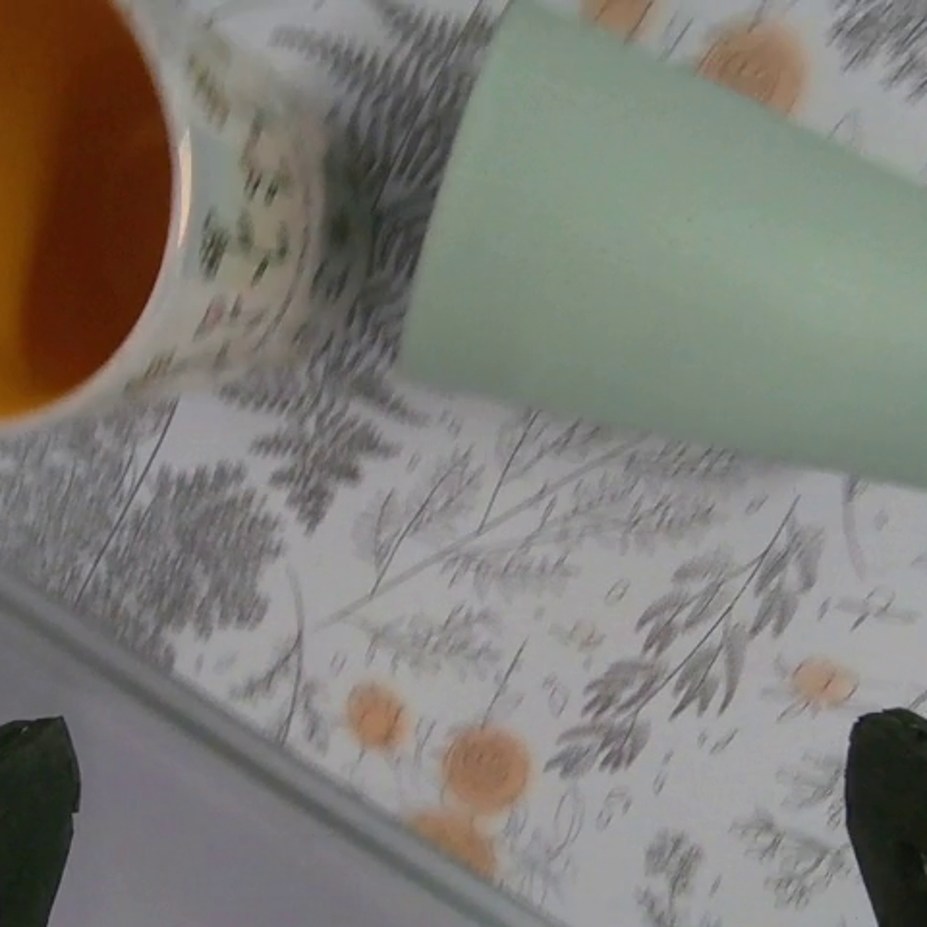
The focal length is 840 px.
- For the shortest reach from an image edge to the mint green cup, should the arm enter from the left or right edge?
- right
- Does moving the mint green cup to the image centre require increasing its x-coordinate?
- no
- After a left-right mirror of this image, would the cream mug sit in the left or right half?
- right
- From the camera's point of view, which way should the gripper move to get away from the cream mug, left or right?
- right
